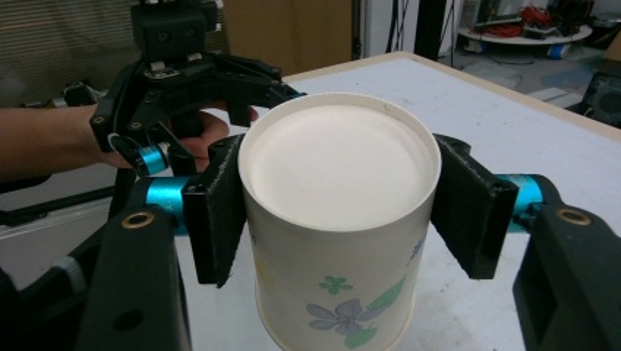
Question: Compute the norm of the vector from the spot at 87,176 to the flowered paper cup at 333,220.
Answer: around 1.721 meters

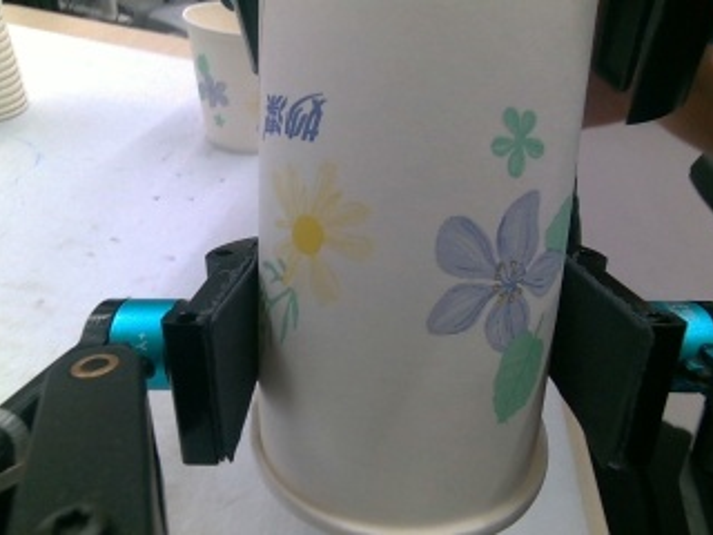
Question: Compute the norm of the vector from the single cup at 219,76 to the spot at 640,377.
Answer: around 0.292 meters

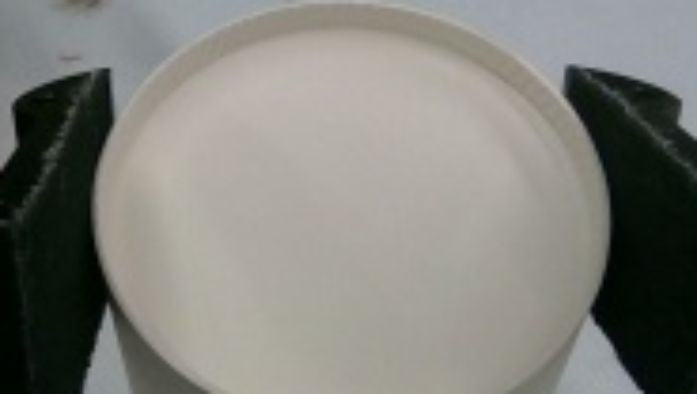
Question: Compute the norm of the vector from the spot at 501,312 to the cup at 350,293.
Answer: around 0.015 meters

